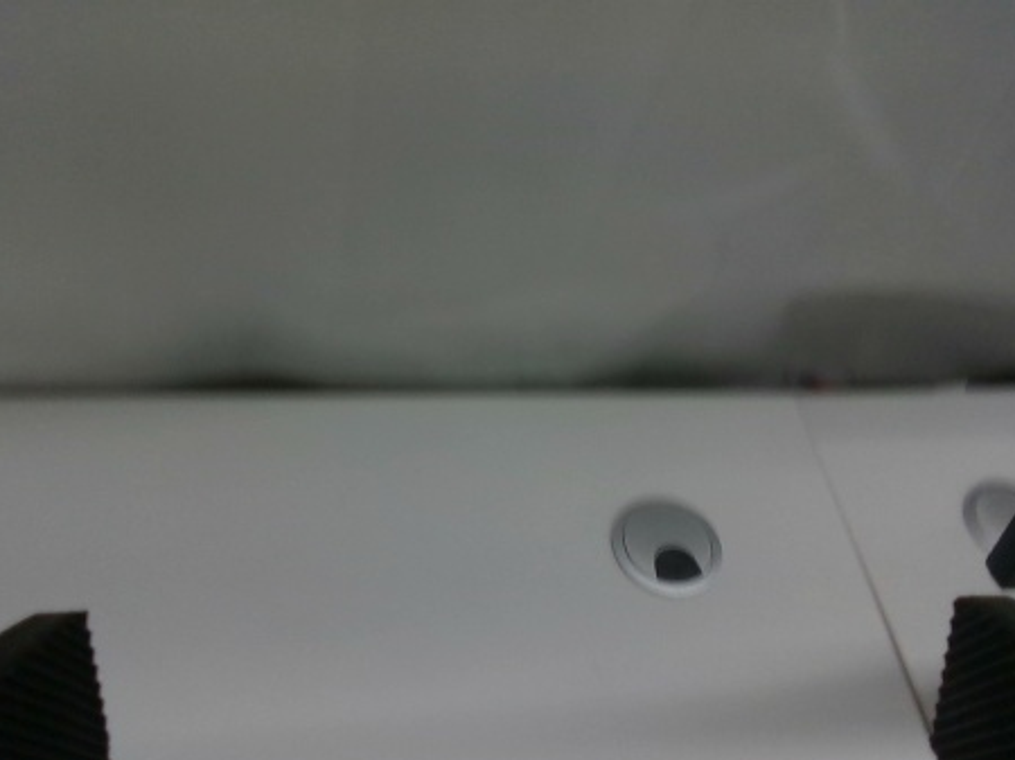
The small round grey grommet at (664,540) is approximately 5 centimetres in width.
